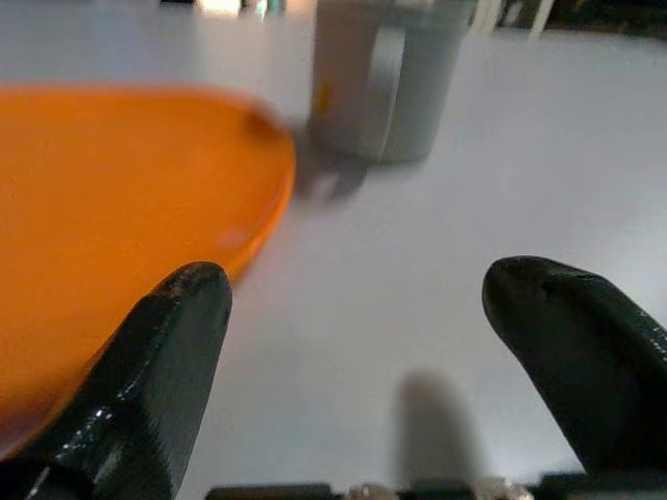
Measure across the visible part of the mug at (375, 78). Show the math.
True span ≈ 7.1 cm
Opposite edges: (313, 74), (449, 84)
Span in the image = √((449 − 313)² + (84 − 74)²) = 136 px
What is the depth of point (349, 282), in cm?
15.2
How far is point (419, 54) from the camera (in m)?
0.194
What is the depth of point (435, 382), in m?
0.122
